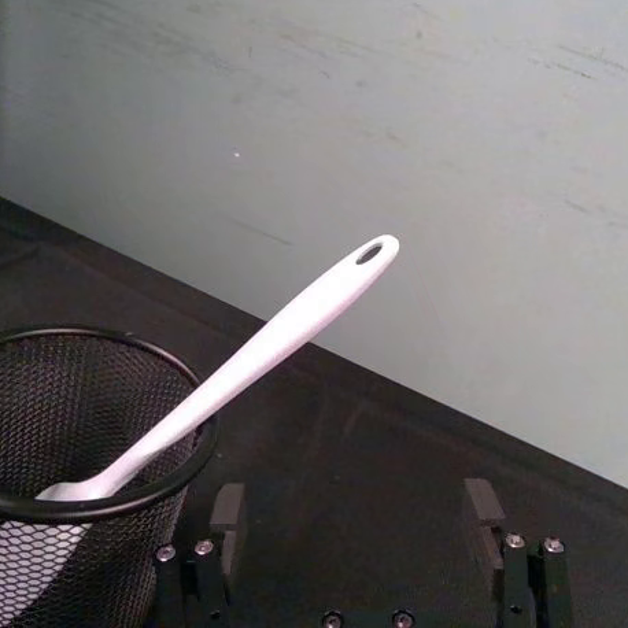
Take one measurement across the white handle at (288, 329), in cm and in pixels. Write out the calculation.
Real size: about 13.9 cm
Edge pixels: (93, 490), (397, 240)
Size in the image = sqrt((397 - 93)^2 + (490 - 240)^2) = 394 px
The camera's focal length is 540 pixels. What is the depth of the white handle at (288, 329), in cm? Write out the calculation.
Distance = focal length * real size / size in the image = 540 * 13.9 / 394 = 19.1 cm
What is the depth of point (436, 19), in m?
0.609
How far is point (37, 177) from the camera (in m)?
0.852
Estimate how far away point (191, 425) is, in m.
0.186
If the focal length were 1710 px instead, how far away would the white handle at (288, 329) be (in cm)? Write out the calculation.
Distance = focal length * real size / size in the image = 1710 * 13.9 / 394 = 60.3 cm
